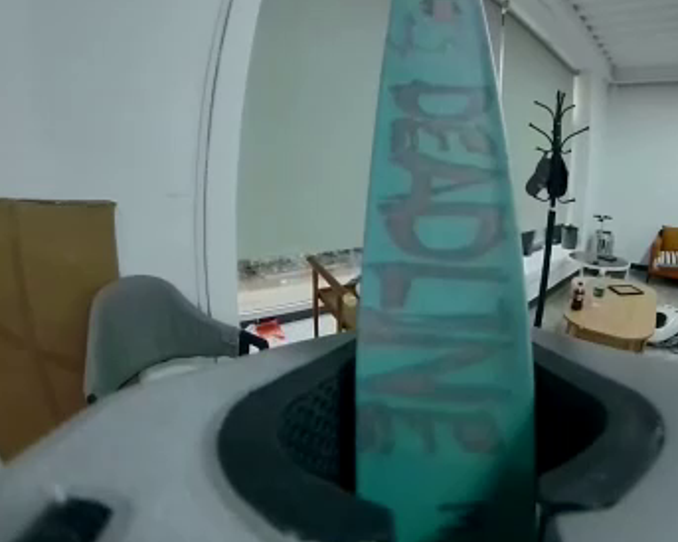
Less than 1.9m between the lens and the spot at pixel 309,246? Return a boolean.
True
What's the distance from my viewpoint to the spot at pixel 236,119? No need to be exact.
0.9m.
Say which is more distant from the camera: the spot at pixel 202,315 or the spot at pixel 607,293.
The spot at pixel 607,293.
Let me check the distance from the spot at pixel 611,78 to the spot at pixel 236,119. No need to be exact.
4.8m.
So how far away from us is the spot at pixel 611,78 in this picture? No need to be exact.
2.4m.
